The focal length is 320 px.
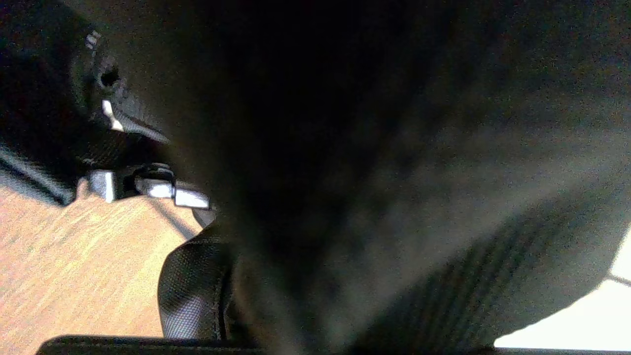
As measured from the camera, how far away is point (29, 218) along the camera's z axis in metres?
0.672

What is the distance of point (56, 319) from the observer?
2.500ft

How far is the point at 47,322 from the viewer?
0.744 metres

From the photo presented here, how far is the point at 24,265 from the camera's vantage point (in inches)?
26.88
